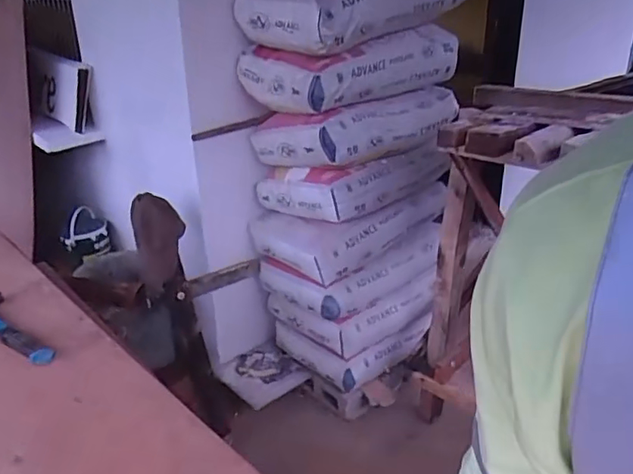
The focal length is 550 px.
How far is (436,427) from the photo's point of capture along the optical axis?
1.67 meters

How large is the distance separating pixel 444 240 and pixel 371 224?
0.723ft

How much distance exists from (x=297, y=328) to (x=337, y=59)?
33.50 inches

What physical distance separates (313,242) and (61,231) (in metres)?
1.17

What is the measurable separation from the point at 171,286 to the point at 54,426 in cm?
70.5

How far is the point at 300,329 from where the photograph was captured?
1742 millimetres

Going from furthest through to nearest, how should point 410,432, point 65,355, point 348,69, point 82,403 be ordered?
point 410,432 > point 348,69 > point 65,355 > point 82,403

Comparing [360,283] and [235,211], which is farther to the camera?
[235,211]

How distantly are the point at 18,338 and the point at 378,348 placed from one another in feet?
3.29

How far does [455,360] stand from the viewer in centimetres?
159.0

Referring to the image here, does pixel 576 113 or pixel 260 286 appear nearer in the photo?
pixel 576 113

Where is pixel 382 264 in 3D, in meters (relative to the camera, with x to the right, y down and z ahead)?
(0.201, 0.081, 1.632)

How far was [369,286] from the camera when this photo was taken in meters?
1.62

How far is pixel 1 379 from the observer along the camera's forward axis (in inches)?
39.72

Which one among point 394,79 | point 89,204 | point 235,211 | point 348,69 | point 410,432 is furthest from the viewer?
point 89,204

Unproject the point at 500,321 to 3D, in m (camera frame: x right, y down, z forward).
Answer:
(0.082, 0.037, 0.239)

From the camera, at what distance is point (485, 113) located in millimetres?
1204

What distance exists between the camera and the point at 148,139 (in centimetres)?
204.0

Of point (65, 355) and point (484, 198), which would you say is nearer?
point (65, 355)

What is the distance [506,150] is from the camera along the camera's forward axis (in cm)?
107.9

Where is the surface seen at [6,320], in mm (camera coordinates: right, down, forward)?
(-658, 177, 1185)

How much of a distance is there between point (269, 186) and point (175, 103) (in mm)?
548

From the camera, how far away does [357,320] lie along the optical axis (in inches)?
64.24
